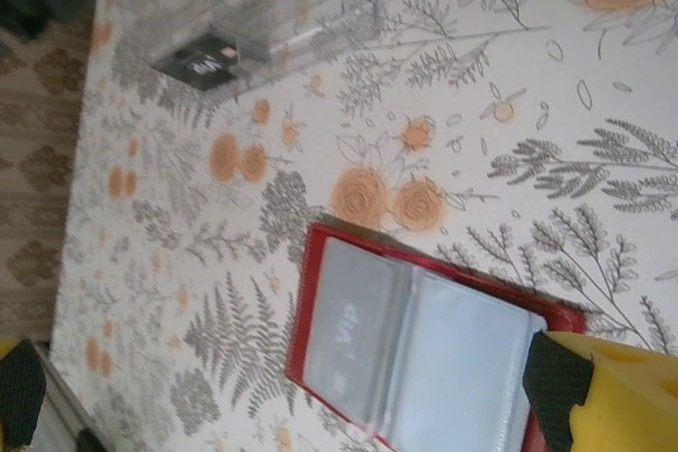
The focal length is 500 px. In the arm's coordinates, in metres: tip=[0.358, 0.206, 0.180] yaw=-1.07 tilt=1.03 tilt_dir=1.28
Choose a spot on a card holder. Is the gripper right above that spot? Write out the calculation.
Card holder: pixel (414, 342)
Going straight down, the gripper lands at: (592, 309)
Offset right in the image ≈ -0.082 m
Offset up in the image ≈ -0.018 m
Image right, in the arm's axes = (cos(yaw), sin(yaw)) = (cos(-1.07), sin(-1.07)) = (0.480, -0.877)
Image up, in the arm's axes = (-sin(yaw), cos(yaw)) = (0.877, 0.480)
Move = offset right × image right + offset up × image up = -0.082 × (0.480, -0.877) + (-0.018) × (0.877, 0.480) = (-0.055, 0.063) m
New position = tip + move = (0.358, 0.206) + (-0.055, 0.063) = (0.303, 0.269) m
Distance to move = √((-0.055)² + 0.063²) = 0.084 m
Lined up (within 0.02 m)? 0.084 ≥ 0.02, so no
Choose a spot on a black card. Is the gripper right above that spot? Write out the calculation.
Black card: pixel (204, 62)
Going straight down, the gripper lands at: (592, 309)
Offset right in the image ≈ -0.232 m
Offset up in the image ≈ 0.178 m
Image right, in the arm's axes = (cos(yaw), sin(yaw)) = (cos(-1.07), sin(-1.07)) = (0.480, -0.877)
Image up, in the arm's axes = (-sin(yaw), cos(yaw)) = (0.877, 0.480)
Move = offset right × image right + offset up × image up = -0.232 × (0.480, -0.877) + 0.178 × (0.877, 0.480) = (0.045, 0.289) m
New position = tip + move = (0.358, 0.206) + (0.045, 0.289) = (0.403, 0.495) m
Distance to move = √(0.045² + 0.289²) = 0.292 m
Lined up (within 0.02 m)? 0.292 ≥ 0.02, so no
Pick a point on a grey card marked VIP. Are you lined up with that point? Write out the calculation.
Grey card marked VIP: pixel (352, 336)
Going straight down, the gripper lands at: (592, 309)
Offset right in the image ≈ -0.120 m
Offset up in the image ≈ -0.017 m
Image right, in the arm's axes = (cos(yaw), sin(yaw)) = (cos(-1.07), sin(-1.07)) = (0.480, -0.877)
Image up, in the arm's axes = (-sin(yaw), cos(yaw)) = (0.877, 0.480)
Move = offset right × image right + offset up × image up = -0.120 × (0.480, -0.877) + (-0.017) × (0.877, 0.480) = (-0.073, 0.097) m
New position = tip + move = (0.358, 0.206) + (-0.073, 0.097) = (0.285, 0.303) m
Distance to move = √((-0.073)² + 0.097²) = 0.121 m
Lined up (within 0.02 m)? 0.121 ≥ 0.02, so no
